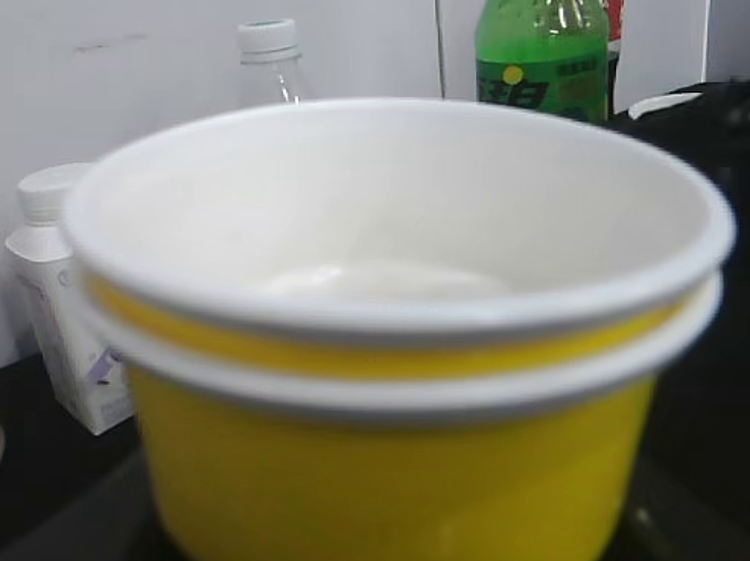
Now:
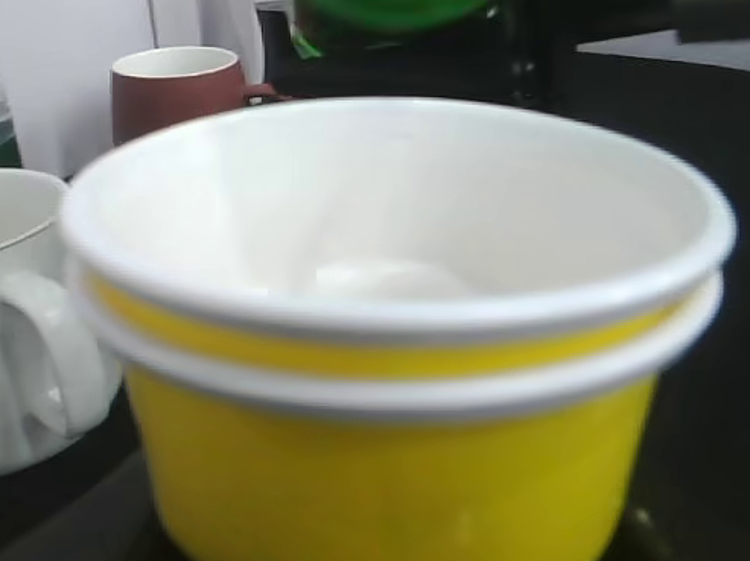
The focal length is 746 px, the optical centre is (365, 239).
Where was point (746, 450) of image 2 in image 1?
out of view
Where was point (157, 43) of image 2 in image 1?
[446, 100]
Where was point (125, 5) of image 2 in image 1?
[423, 67]
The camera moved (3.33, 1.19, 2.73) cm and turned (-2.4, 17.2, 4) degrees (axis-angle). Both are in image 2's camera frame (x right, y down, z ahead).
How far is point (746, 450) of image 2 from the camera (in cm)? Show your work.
Match in image 1: out of view, so can't triangulate
Depth by eye ≈ 25.9 cm
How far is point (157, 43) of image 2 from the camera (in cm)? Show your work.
Match in image 1: (446, 100)
Lens distortion: small
Without the rotation = (446, 100) rotated by (2.4, -17.2, -4) degrees = (208, 67)
Shift in x = 208 - 157 = 51 px
Pixels from centre = 208 - 365 = -157 px
Depth = (focal length · move right - pixels from centre · move ahead) / shift = (746 · 3.33 - (-157) · 2.73) / 51 = (2484.18 - (-428.61)) / 51 = 2912.79 / 51 = 57.1 cm
